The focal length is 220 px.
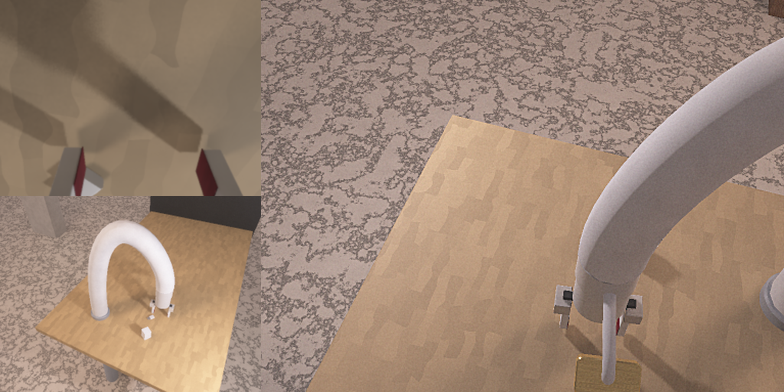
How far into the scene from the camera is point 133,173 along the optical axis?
0.474 ft

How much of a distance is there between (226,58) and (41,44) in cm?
8.4

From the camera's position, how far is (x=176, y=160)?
138 mm

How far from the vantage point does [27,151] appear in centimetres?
13.5

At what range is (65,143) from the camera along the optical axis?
0.13 metres

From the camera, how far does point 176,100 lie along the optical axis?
0.373 ft

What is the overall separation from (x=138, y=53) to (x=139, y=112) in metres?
0.03

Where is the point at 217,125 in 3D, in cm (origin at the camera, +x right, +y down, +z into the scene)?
(4.7, 1.5, 12.2)

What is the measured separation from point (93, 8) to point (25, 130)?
0.265ft

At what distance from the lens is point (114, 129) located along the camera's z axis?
124 millimetres

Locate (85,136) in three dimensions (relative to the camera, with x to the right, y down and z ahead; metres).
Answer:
(-0.026, 0.022, 0.127)

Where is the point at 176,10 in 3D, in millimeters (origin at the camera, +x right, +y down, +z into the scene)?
(19, -35, 90)

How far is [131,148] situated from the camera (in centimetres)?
13.3

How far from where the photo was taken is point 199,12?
90 mm

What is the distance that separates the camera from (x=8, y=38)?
0.314ft
